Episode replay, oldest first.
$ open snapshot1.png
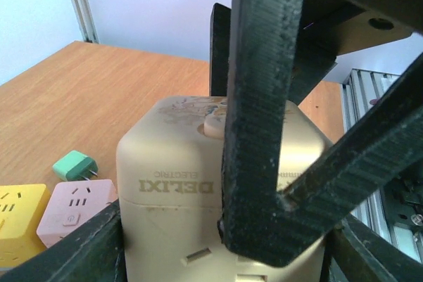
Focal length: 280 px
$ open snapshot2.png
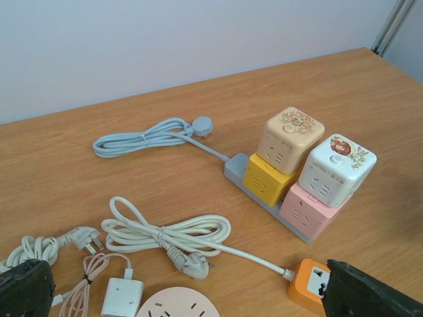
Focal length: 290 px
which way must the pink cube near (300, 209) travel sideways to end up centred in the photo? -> Left.
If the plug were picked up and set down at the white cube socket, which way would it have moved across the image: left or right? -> Right.
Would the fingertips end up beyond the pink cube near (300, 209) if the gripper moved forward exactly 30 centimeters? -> Yes.
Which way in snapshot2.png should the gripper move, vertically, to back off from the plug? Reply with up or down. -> Up.
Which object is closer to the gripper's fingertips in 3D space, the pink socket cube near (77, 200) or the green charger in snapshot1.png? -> The pink socket cube.
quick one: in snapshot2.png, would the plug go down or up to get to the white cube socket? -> Up.
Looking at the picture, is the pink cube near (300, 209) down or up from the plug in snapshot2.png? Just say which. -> Up.
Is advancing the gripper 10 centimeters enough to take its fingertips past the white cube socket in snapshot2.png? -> No.
